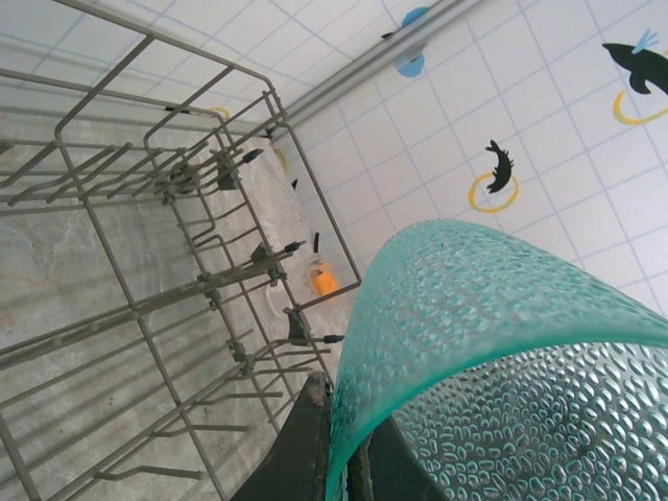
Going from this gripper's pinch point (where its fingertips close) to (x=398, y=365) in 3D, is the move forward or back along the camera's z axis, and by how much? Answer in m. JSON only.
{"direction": "back", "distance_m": 0.017}

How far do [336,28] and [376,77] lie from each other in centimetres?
16.1

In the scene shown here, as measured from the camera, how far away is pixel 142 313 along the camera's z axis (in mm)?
331

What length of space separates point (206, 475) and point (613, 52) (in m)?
0.744

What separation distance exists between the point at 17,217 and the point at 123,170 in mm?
116

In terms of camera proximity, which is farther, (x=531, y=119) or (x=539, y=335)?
(x=531, y=119)

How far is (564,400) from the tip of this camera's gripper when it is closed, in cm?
9.6

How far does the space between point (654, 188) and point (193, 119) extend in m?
0.681

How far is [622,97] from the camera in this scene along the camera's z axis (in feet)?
1.938

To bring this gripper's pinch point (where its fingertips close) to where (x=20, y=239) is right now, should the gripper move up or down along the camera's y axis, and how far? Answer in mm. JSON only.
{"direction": "up", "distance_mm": 43}

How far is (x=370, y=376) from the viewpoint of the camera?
8.2 centimetres

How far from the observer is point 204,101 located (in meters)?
0.583

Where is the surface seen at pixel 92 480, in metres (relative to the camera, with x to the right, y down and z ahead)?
(-0.168, 0.159, 0.282)

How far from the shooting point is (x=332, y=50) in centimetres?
62.0

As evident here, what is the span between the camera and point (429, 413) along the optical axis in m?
0.154

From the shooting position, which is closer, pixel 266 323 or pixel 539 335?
pixel 539 335

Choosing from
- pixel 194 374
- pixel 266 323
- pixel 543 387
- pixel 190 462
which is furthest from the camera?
pixel 266 323

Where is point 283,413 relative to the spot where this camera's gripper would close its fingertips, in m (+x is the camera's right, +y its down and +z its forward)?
(-0.059, 0.154, 0.377)

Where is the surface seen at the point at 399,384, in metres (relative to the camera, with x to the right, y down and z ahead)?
(0.012, 0.024, 0.074)

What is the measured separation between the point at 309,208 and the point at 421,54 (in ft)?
1.102

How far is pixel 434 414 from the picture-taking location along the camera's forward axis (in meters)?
0.154

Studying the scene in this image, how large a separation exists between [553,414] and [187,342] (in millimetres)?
338

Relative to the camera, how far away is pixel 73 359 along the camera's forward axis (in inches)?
12.00

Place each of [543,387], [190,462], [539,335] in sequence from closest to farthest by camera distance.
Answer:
[539,335] → [543,387] → [190,462]

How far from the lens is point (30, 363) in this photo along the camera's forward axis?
0.280 metres

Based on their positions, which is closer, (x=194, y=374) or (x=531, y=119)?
(x=194, y=374)

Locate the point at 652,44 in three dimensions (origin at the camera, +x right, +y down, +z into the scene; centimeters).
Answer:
(44.7, -29.1, 56.7)
